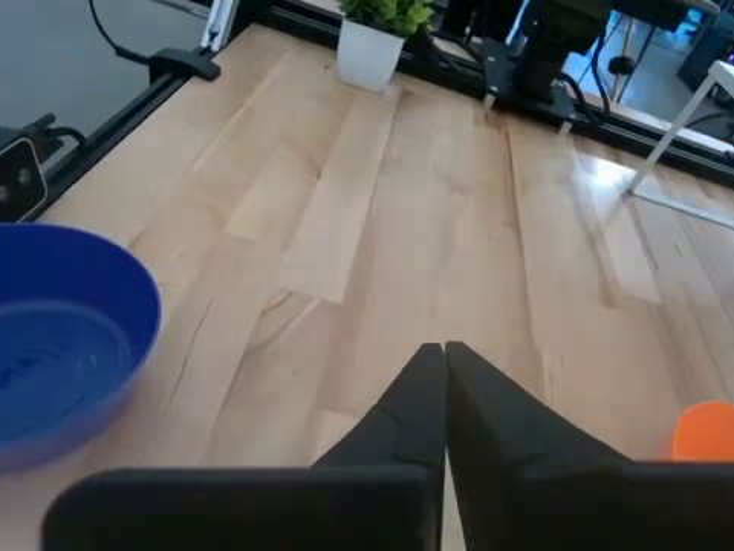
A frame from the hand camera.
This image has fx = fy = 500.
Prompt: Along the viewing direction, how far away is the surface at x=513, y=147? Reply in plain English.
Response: The estimated depth of the surface at x=513, y=147 from the camera is 55.3 centimetres.

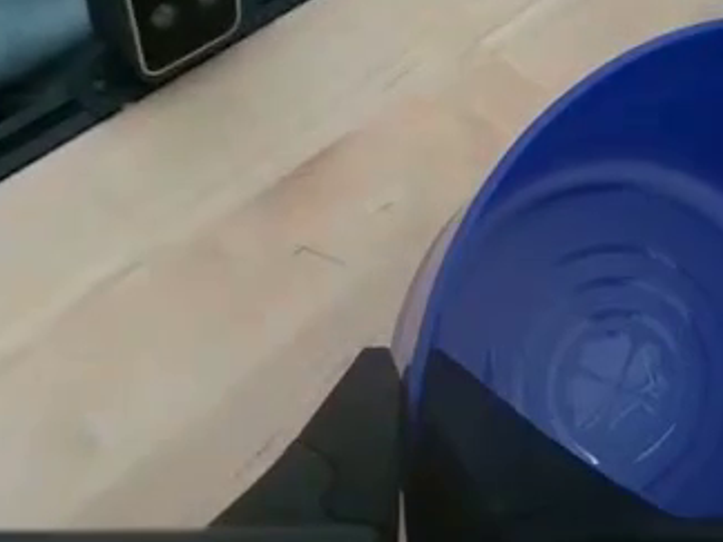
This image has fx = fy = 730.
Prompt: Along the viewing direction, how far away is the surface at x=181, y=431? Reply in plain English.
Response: The estimated depth of the surface at x=181, y=431 from the camera is 20.6 centimetres.

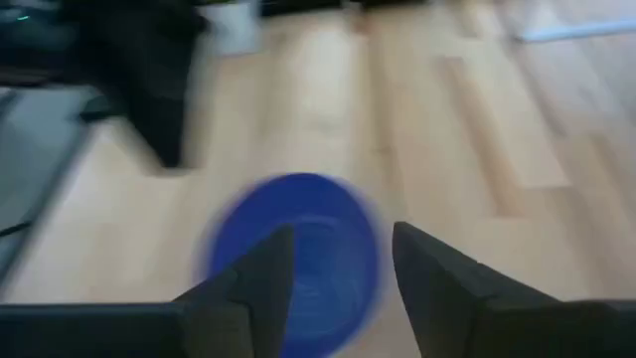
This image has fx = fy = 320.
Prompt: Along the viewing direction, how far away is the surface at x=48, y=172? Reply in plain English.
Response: The estimated depth of the surface at x=48, y=172 from the camera is 34.1 centimetres.

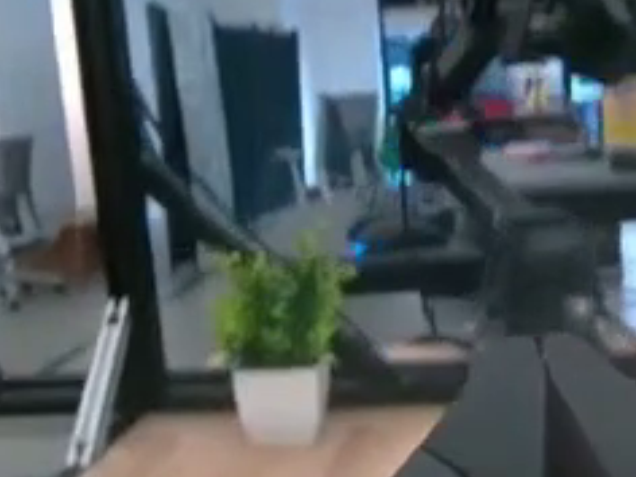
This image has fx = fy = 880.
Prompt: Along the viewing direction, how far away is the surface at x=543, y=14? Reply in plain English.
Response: The estimated depth of the surface at x=543, y=14 from the camera is 58.9 centimetres.

